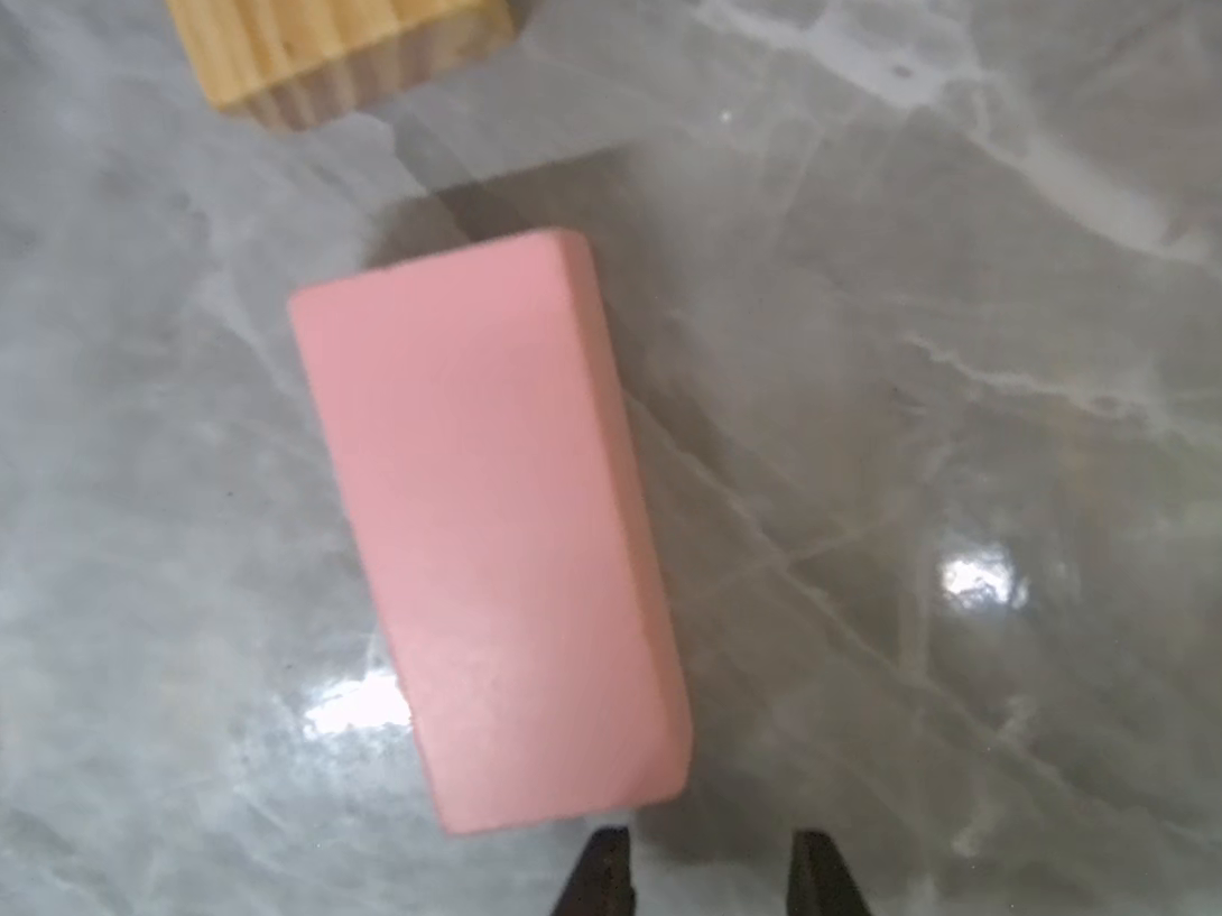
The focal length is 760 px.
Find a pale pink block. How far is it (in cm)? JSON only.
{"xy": [460, 354], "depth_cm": 7.7}
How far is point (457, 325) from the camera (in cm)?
7.6
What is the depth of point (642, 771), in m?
0.084
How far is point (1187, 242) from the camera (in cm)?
8.7
